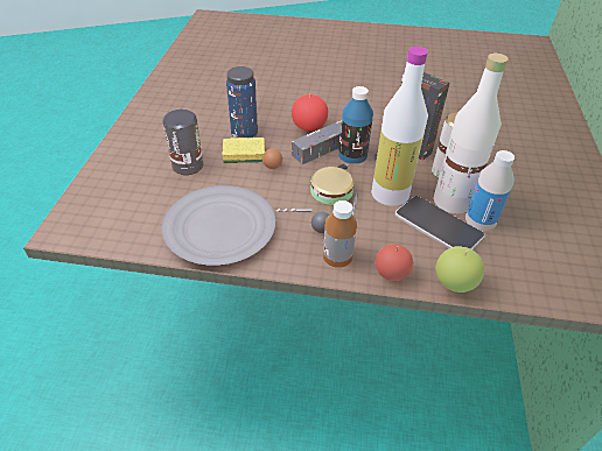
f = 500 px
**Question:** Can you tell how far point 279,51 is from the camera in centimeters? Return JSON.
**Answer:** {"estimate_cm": 144.9}

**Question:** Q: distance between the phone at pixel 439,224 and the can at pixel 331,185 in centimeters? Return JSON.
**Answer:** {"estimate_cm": 21.5}

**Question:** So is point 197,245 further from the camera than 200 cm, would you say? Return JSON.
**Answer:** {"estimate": false}

